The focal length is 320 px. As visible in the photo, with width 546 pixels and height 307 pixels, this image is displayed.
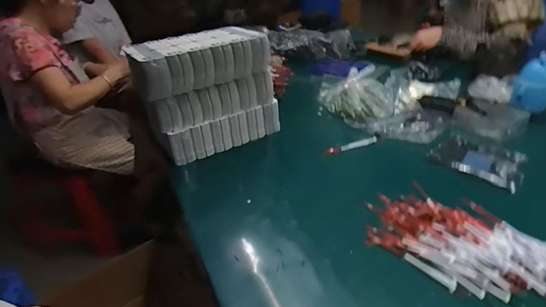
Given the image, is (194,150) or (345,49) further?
(345,49)

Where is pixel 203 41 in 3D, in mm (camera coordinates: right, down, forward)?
(-162, -259, 735)

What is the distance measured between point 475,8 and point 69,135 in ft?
5.140

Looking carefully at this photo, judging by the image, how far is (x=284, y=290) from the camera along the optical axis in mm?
464

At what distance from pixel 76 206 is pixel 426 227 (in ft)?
4.409

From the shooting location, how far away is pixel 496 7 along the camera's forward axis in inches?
43.48

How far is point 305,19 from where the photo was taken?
5.832 ft

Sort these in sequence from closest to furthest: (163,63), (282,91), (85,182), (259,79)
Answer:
(163,63), (259,79), (282,91), (85,182)

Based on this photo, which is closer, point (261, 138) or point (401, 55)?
point (261, 138)

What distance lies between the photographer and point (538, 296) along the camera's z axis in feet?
1.409

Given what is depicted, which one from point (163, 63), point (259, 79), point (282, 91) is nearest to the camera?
point (163, 63)

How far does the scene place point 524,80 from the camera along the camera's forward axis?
799 mm

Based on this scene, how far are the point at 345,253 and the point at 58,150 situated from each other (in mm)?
1062

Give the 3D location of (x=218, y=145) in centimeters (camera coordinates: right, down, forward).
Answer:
(-13.7, -2.0, 79.8)

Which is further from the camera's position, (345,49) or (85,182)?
(345,49)

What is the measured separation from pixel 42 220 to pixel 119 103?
58.1 cm

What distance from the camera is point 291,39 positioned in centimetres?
135.7

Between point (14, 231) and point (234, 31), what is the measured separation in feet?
4.150

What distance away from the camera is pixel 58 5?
102.4cm

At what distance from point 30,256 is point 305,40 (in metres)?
1.500

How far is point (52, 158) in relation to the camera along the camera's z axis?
1146 millimetres

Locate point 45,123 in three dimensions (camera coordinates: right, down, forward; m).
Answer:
(-0.773, -0.103, 1.071)

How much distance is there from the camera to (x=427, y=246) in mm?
498
